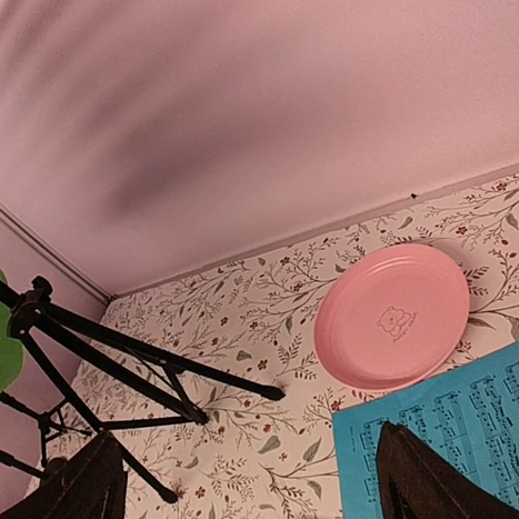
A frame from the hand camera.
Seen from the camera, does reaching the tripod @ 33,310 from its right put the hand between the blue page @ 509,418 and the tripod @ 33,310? yes
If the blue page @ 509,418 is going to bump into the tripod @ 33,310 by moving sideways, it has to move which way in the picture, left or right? left
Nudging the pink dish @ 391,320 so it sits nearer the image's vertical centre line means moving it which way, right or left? left
